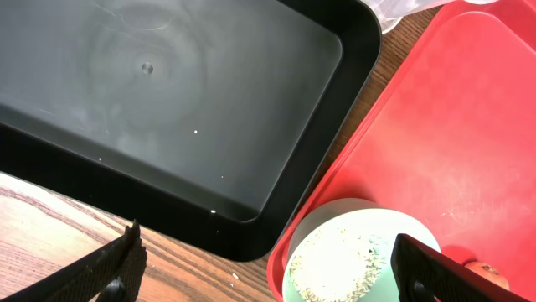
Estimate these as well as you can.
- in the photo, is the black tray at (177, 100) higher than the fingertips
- yes
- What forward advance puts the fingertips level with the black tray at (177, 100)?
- 12.7 cm
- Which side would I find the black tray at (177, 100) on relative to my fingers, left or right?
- left
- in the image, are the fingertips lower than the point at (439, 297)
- no
